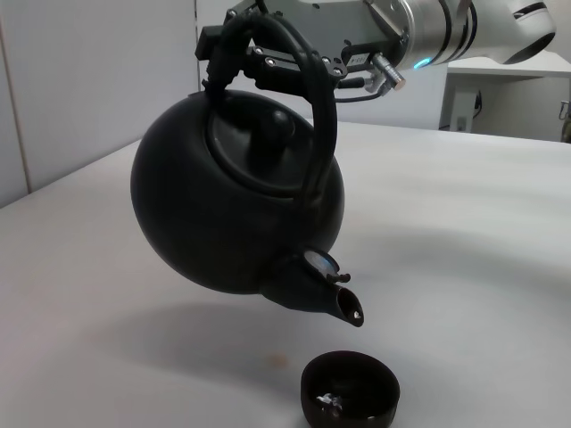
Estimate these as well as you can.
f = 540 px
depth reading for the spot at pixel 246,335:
37cm
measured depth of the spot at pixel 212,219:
27cm
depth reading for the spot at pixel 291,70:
29cm
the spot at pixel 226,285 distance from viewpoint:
28cm
